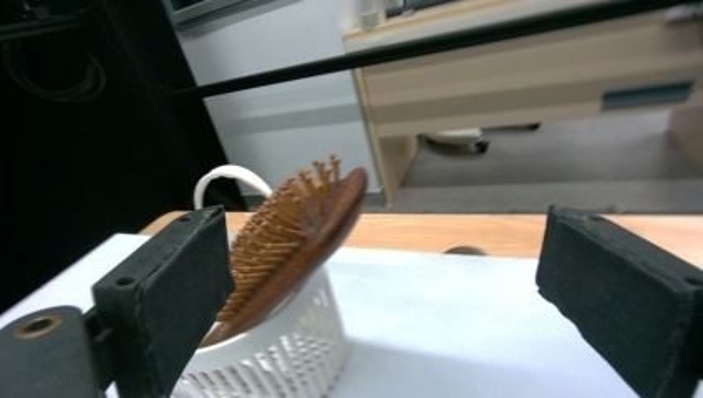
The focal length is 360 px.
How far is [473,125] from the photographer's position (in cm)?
135.0

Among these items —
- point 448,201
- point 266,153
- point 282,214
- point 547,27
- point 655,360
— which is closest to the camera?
point 655,360

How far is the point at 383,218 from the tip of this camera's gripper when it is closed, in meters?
0.368

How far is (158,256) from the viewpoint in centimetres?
7.0

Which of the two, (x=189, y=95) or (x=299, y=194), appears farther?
(x=189, y=95)

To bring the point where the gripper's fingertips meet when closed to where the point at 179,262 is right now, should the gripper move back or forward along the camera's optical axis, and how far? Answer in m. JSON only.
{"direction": "back", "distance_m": 0.040}

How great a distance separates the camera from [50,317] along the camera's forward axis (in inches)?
2.35

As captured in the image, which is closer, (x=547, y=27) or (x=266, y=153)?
(x=547, y=27)

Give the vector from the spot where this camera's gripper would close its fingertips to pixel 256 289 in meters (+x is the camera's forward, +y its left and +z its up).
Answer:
(0.072, 0.057, -0.040)

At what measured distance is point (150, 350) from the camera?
0.063 meters

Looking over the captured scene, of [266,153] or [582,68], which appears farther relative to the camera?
[266,153]

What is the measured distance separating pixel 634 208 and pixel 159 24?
70.81 inches

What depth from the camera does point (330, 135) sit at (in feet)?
4.985

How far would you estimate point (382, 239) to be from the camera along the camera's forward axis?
438mm

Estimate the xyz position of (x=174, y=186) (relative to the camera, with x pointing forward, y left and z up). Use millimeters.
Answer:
(1574, 770, 54)

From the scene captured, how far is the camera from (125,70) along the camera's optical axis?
1324mm

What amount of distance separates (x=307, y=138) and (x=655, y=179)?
136.1 cm

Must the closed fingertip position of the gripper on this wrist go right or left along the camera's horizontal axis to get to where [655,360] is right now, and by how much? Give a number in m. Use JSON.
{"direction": "right", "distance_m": 0.045}

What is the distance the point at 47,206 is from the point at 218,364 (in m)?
1.392

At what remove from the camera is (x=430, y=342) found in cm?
27.4

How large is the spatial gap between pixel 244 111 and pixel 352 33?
2.002ft

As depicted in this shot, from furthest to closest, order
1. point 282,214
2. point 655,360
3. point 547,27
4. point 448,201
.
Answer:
point 448,201 > point 547,27 > point 282,214 > point 655,360

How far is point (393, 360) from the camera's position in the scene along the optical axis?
26.9cm

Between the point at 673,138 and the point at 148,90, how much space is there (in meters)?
2.143

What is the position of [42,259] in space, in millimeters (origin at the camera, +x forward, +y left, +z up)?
(1199, 1034, -204)

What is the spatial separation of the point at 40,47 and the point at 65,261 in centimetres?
72.2

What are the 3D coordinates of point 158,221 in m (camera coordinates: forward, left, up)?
(0.643, 0.344, -0.041)
